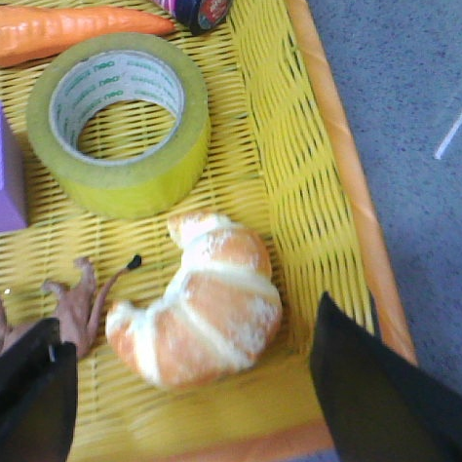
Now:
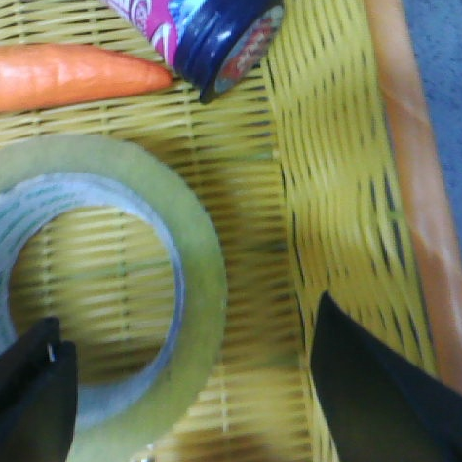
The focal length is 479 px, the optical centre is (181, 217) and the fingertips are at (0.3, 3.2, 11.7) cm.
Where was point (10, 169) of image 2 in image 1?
[86, 50]
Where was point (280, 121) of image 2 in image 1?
[239, 47]
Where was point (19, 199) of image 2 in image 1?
[90, 68]
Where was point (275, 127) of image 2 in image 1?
[236, 52]
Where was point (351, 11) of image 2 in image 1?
out of view
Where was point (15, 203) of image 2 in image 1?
[88, 71]
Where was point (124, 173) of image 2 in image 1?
[149, 47]
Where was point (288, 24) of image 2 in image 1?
out of view
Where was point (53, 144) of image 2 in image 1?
[109, 37]
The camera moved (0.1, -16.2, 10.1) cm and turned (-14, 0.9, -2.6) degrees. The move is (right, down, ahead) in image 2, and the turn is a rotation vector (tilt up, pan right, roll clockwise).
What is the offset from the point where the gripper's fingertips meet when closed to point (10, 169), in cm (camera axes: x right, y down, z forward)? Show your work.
Same point in image 1: (86, 50)
Lens distortion: small
Without the rotation = (86, 50) rotated by (14, -0.9, 2.6) degrees = (77, -103)
Disparity in y = -103 − 169 = -272 px
Pixels from centre = -103 − 217 = -320 px
Depth = (focal length × move down − pixels from centre × move ahead) ÷ disparity = (479 × (-16.2) − (-320) × 10.1) ÷ (-272) = (-7759.8 − (-3232)) ÷ (-272) = -4527.8 ÷ (-272) = 16.6 cm
Right of the camera = (x − centre x) × depth ÷ focal length = (10 − 181) × 16.6 ÷ 479 = -5.9 cm
Down from the camera = (y − centre y) × depth ÷ focal length = (169 − 217) × 16.6 ÷ 479 = -1.7 cm
Offset = (right, down, depth) − fingertips = (-5.9, -1.7, 16.6) − (0.3, 3.2, 11.7) = (-6.2, -4.9, 4.9) cm
Would the fingertips close on that exact spot? no
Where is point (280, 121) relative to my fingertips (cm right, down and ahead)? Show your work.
Same point in image 1: (239, 47)
Lens distortion: small
Without the rotation = (239, 47) rotated by (14, -0.9, 2.6) degrees = (250, -97)
Disparity in y = -97 − 121 = -218 px
Pixels from centre = -97 − 217 = -314 px
Depth = (focal length × move down − pixels from centre × move ahead) ÷ disparity = (479 × (-16.2) − (-314) × 10.1) ÷ (-218) = (-7759.8 − (-3171.4)) ÷ (-218) = -4588.4 ÷ (-218) = 21.0 cm
Right of the camera = (x − centre x) × depth ÷ focal length = (280 − 181) × 21.0 ÷ 479 = 4.3 cm
Down from the camera = (y − centre y) × depth ÷ focal length = (121 − 217) × 21.0 ÷ 479 = -4.2 cm
Offset = (right, down, depth) − fingertips = (4.3, -4.2, 21.0) − (0.3, 3.2, 11.7) = (4.0, -7.4, 9.3) cm
Would the fingertips close on that exact spot? no
